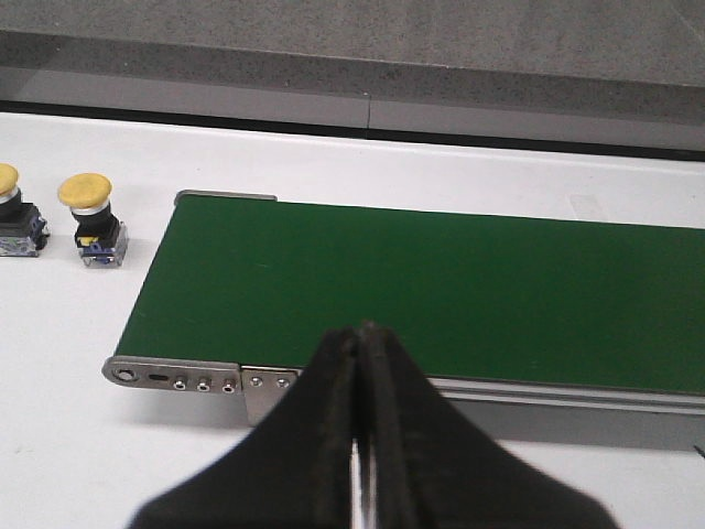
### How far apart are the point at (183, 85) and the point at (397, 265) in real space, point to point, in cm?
34.5 cm

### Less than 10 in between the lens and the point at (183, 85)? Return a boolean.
false

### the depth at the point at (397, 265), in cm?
38.6 cm

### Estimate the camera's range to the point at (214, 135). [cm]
60.3 cm

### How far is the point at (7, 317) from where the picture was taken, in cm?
41.8 cm

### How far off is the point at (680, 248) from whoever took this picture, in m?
0.413 m

